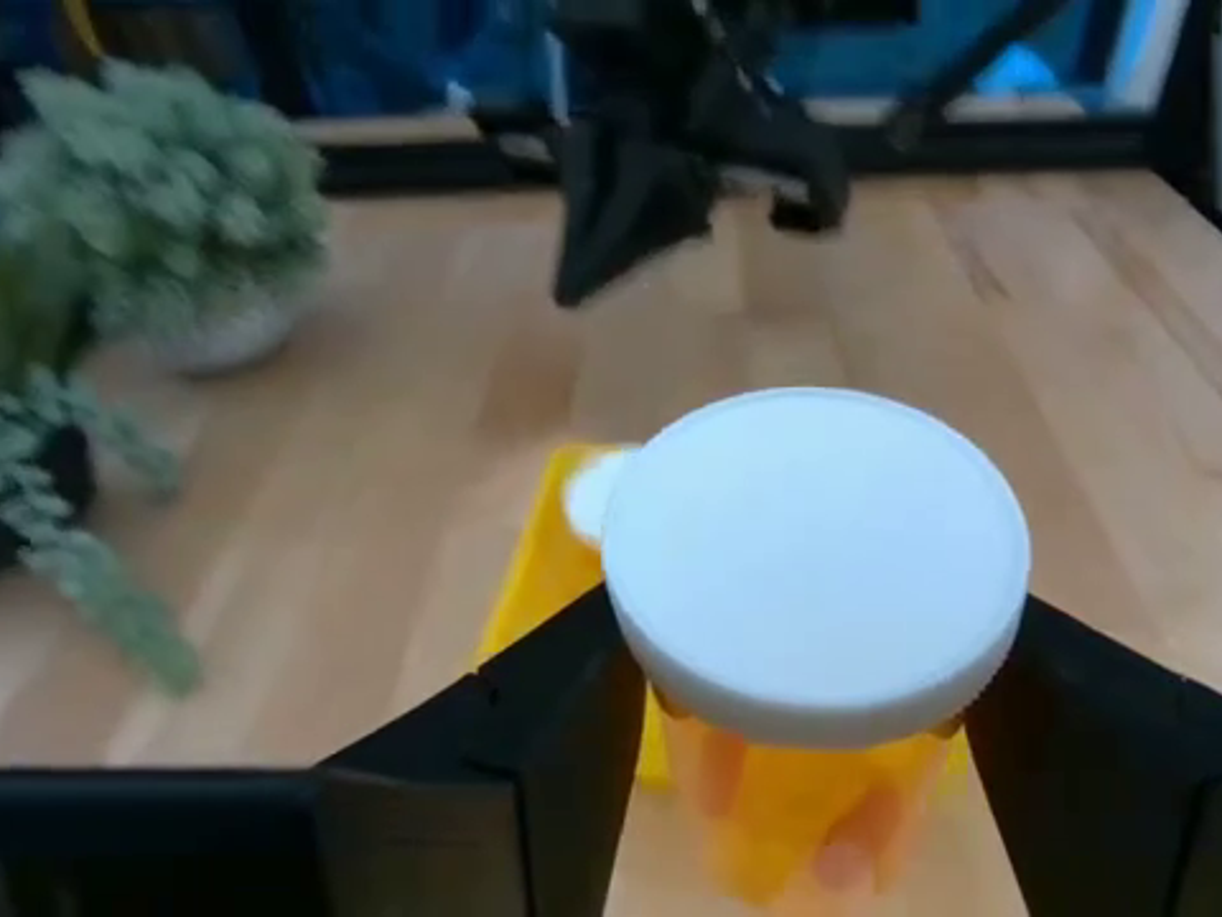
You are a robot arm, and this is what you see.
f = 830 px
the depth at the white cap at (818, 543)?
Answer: Maybe 83 millimeters.
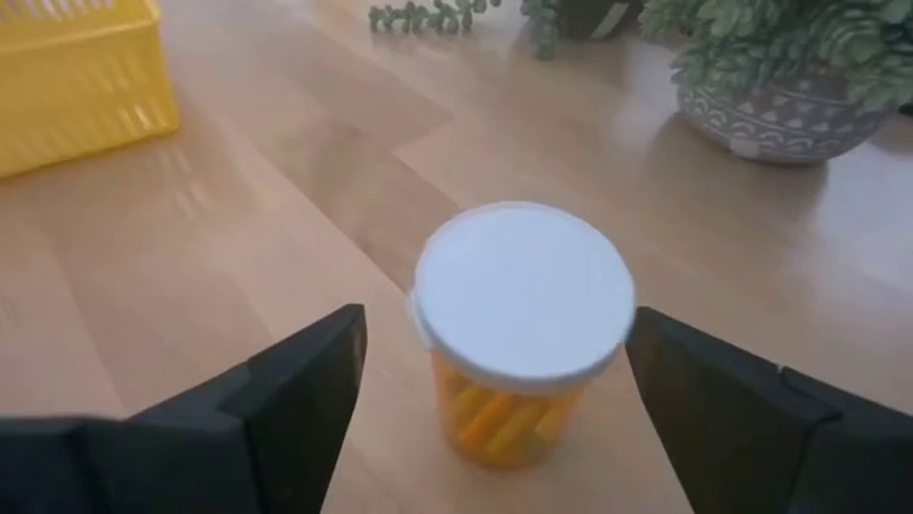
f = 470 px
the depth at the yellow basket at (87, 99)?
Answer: Maybe 200 millimeters.
